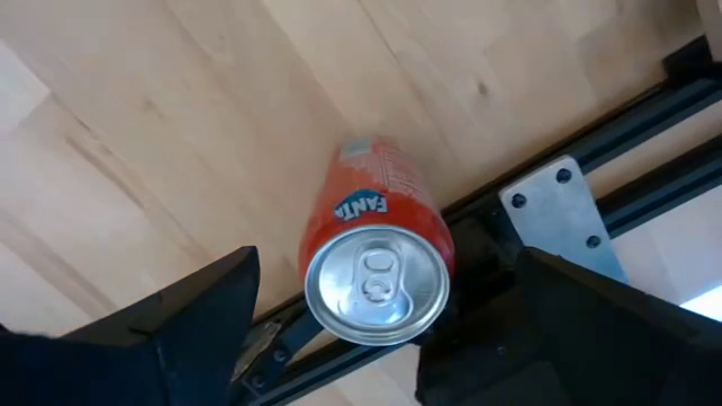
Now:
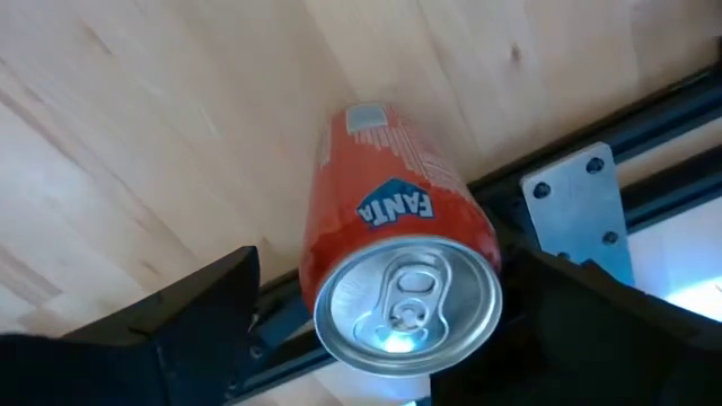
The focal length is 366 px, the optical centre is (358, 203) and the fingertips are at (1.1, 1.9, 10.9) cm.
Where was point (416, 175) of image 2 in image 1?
[380, 185]
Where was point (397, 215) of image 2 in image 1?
[361, 212]
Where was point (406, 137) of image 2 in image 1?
[382, 159]
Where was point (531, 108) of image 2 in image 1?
[504, 133]
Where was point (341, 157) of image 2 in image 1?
[334, 180]
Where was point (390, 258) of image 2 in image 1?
[357, 244]
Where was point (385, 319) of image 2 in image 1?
[360, 294]
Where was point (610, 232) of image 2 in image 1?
[592, 236]
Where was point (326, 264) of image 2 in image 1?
[312, 251]
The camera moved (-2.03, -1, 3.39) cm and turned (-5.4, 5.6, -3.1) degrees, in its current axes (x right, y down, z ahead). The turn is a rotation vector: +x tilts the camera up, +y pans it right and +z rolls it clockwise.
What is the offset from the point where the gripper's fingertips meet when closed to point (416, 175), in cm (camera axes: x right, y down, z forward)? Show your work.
In image 1: (380, 185)
Lens distortion: small
With the camera's turn undone = (380, 185) rotated by (5.4, -5.6, 3.1) degrees = (346, 150)
Disparity in x = 346 - 416 = -70 px
Pixels from centre = 346 - 358 = -12 px
Depth = (focal length * move right - pixels from centre * move ahead) / disparity = (366 * (-2.03) - (-12) * 3.39) / (-70) = (-742.98 - (-40.68)) / (-70) = -702.3 / (-70) = 10.0 cm
Right of the camera = (x - centre x) * depth / focal length = (416 - 358) * 10.0 / 366 = 1.6 cm
Down from the camera = (y - centre y) * depth / focal length = (175 - 203) * 10.0 / 366 = -0.8 cm
Offset = (right, down, depth) - fingertips = (1.6, -0.8, 10.0) - (1.1, 1.9, 10.9) = (0.5, -2.7, -0.9) cm
Between the fingers? no
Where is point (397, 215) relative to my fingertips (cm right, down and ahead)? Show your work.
In image 1: (361, 212)
Lens distortion: small
With the camera's turn undone = (361, 212) rotated by (5.4, -5.6, 3.1) degrees = (326, 177)
Disparity in x = 326 - 397 = -71 px
Pixels from centre = 326 - 358 = -32 px
Depth = (focal length * move right - pixels from centre * move ahead) / disparity = (366 * (-2.03) - (-32) * 3.39) / (-71) = (-742.98 - (-108.48)) / (-71) = -634.5 / (-71) = 8.9 cm
Right of the camera = (x - centre x) * depth / focal length = (397 - 358) * 8.9 / 366 = 0.9 cm
Down from the camera = (y - centre y) * depth / focal length = (215 - 203) * 8.9 / 366 = 0.3 cm
Offset = (right, down, depth) - fingertips = (0.9, 0.3, 8.9) - (1.1, 1.9, 10.9) = (-0.2, -1.6, -2.0) cm
Between the fingers? no
